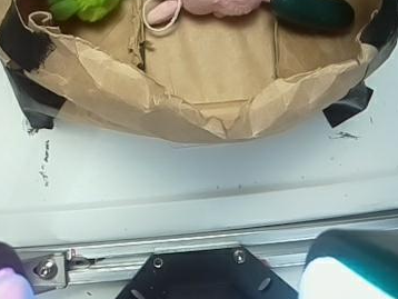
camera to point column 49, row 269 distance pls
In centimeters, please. Depth: 27.4 cm.
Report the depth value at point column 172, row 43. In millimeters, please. 289 mm from the camera.
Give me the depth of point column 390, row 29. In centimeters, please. Somewhere near 17.8 cm.
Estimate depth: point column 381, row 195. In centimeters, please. Its depth is about 30.4 cm.
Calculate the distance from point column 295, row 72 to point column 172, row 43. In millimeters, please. They're about 98 mm apart.
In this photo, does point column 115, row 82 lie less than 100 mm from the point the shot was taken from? No.
